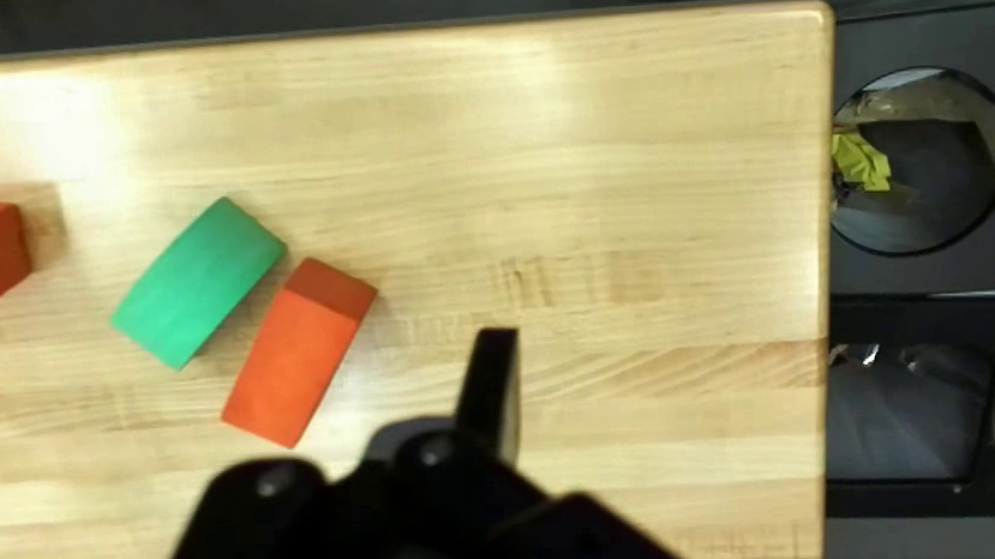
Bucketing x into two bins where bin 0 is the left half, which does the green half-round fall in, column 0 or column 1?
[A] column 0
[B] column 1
A
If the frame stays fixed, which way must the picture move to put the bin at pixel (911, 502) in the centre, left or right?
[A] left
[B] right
A
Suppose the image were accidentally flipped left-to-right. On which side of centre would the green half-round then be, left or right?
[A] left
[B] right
B
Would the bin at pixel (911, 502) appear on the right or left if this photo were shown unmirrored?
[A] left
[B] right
B
